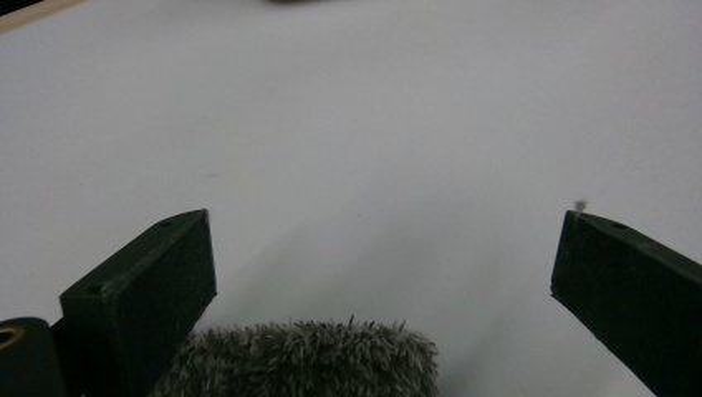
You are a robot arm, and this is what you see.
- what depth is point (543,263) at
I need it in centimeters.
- Depth: 15.3 centimeters.
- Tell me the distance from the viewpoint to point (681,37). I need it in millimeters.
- Somewhere near 237 millimeters.
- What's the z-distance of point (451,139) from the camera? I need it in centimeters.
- Estimated at 19.7 centimeters.
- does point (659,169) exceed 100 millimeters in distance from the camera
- Yes
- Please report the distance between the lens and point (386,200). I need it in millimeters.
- It's about 176 millimeters away.
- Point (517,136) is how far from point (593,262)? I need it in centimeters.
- Estimated: 12.8 centimeters.
